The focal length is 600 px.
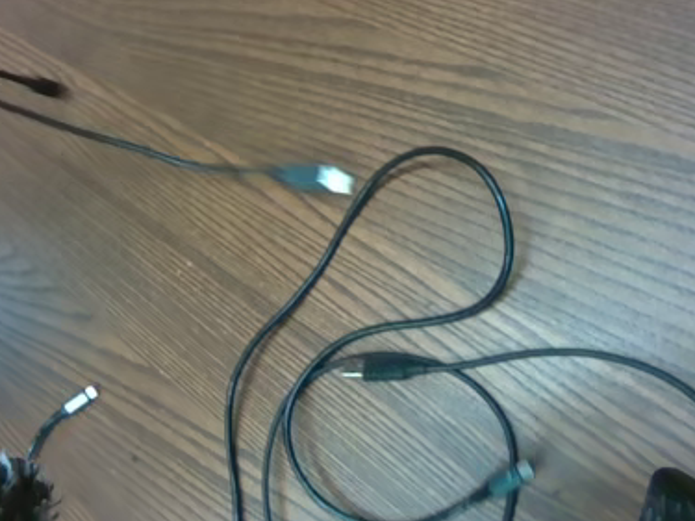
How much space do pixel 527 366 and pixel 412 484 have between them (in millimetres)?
95

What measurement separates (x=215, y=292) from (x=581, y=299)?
24.1 cm

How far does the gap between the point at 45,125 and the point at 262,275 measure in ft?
0.891

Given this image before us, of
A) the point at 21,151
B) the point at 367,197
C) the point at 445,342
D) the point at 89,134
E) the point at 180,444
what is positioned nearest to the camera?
the point at 445,342

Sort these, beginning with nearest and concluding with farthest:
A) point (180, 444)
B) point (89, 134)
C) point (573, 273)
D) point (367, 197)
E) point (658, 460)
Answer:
point (658, 460) < point (573, 273) < point (367, 197) < point (180, 444) < point (89, 134)

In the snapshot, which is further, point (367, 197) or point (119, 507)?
point (119, 507)

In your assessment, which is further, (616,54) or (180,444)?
(180,444)

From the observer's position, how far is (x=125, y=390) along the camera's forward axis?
0.445m

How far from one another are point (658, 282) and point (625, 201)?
4.6 cm

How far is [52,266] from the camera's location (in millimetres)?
498

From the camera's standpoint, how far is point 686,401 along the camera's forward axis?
0.292m

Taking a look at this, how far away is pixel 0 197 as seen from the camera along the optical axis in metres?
0.541

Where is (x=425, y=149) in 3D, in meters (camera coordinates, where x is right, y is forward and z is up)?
(0.048, 0.371, 0.068)

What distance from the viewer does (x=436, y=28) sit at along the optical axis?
0.382m

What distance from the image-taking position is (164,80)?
47.6cm

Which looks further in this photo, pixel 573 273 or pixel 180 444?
pixel 180 444

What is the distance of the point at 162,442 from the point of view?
42.3 centimetres

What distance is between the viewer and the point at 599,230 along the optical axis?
1.057 feet

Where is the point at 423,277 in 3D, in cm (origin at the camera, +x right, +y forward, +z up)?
(4.6, 36.0, -1.0)

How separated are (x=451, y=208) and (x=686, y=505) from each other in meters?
0.286

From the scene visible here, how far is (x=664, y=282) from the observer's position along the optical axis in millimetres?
305

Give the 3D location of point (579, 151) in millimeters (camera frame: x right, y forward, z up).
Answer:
(129, 334, 61)

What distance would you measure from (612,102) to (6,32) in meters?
0.545
